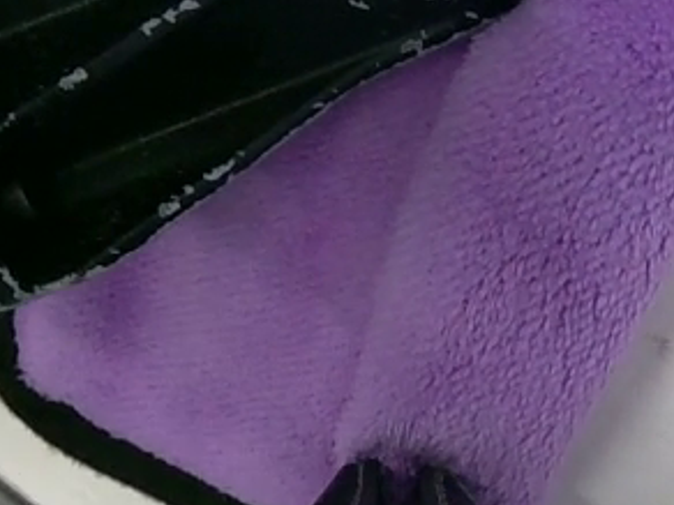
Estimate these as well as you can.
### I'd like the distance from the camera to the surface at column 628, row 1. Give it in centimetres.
It's about 11.7 centimetres away.

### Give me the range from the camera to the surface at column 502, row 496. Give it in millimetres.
Approximately 135 millimetres.

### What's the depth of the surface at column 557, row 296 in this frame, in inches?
Maybe 5.0 inches.

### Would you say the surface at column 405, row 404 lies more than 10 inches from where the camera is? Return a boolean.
False

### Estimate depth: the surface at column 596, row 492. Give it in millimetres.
The surface at column 596, row 492 sits about 144 millimetres away.

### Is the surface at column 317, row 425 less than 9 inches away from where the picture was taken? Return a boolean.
True

